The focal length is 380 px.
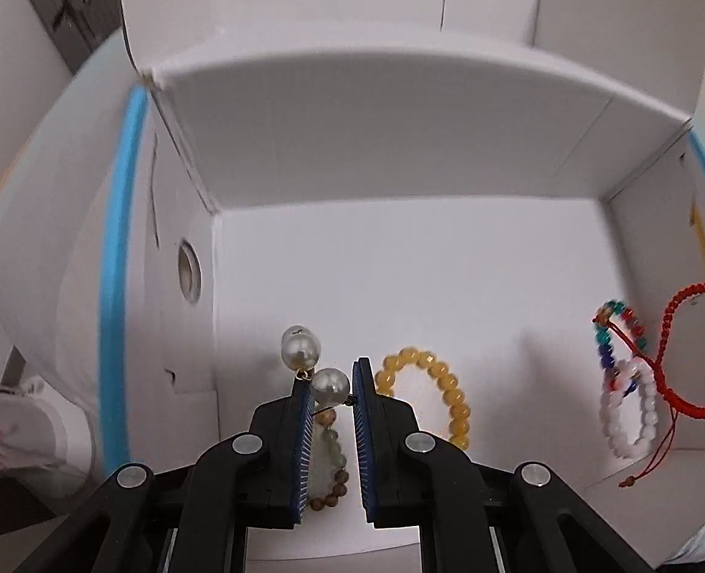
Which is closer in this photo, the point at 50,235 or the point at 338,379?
the point at 338,379

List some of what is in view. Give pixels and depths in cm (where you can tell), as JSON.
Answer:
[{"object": "white bead bracelet", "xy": [630, 413]}, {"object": "pearl earring", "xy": [331, 387], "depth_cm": 11.7}, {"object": "yellow bead bracelet", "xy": [431, 392]}, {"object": "brown-green bead bracelet", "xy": [330, 468]}, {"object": "open white cardboard box", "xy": [397, 251], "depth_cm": 23.7}]

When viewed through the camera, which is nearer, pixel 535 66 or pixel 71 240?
pixel 535 66

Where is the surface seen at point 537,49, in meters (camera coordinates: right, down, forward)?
(0.213, -0.265, 0.323)

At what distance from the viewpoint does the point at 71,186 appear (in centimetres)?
23.2

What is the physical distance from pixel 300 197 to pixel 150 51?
13.2cm

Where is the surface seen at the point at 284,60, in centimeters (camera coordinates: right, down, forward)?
(-2.6, -9.1, 12.9)

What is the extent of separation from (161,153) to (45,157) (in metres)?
0.232

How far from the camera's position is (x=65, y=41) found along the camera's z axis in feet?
1.357

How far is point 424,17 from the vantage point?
0.990 ft

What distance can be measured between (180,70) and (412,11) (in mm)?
286

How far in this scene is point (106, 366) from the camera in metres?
0.090

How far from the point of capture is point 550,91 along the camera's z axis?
15.6cm

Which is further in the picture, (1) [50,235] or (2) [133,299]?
(1) [50,235]

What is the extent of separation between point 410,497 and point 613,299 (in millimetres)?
266

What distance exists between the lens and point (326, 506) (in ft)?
0.614

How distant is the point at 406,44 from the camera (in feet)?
0.442

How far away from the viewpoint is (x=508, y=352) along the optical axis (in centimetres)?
22.4
